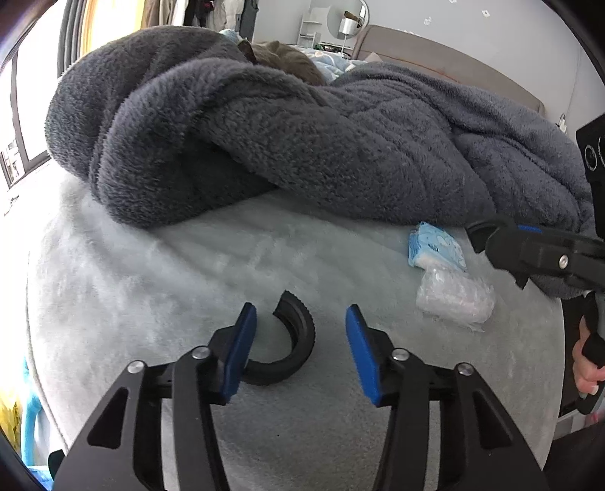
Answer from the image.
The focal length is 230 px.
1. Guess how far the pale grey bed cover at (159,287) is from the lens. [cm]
11.8
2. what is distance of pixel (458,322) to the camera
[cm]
13.3
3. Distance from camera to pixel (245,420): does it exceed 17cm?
no
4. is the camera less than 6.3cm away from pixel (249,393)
no
